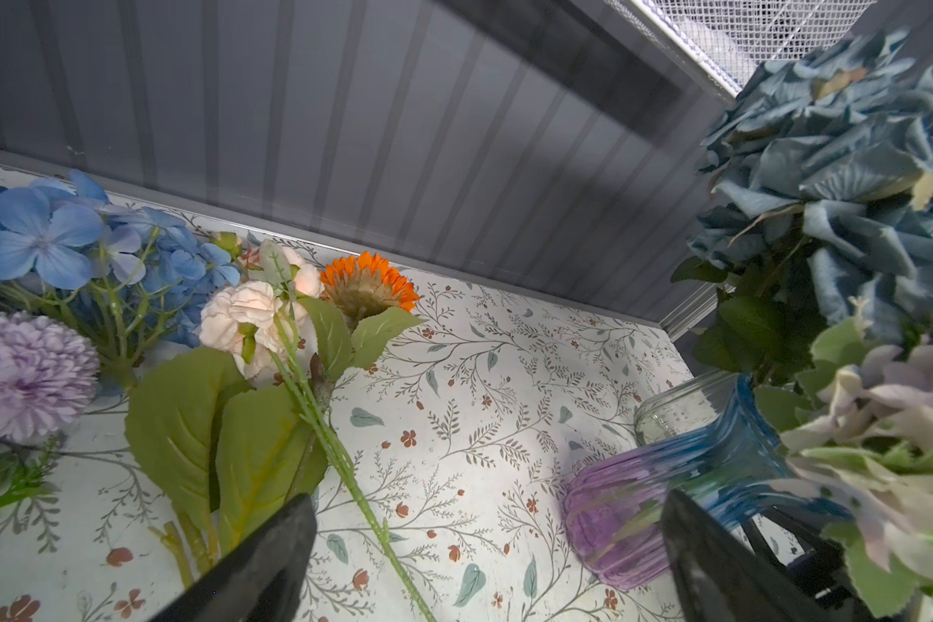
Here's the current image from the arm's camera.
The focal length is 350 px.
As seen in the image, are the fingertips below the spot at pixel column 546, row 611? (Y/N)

N.

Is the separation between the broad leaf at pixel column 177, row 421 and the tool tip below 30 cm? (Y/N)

Y

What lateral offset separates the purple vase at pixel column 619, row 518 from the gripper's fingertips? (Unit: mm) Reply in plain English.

Relative to the jaws, the side-to-side position of the purple vase at pixel column 619, row 518 is 120 mm right.

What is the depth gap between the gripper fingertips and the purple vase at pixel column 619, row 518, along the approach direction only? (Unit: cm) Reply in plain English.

The gripper's remaining advance to be level with the purple vase at pixel column 619, row 518 is 13.7 cm.

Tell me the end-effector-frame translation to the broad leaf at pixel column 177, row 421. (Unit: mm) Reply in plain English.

The fingertips will meet the broad leaf at pixel column 177, row 421 after a gripper-frame move of 191 mm left, 67 mm down and 107 mm forward.

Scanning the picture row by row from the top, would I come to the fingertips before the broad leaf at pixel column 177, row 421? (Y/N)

N.

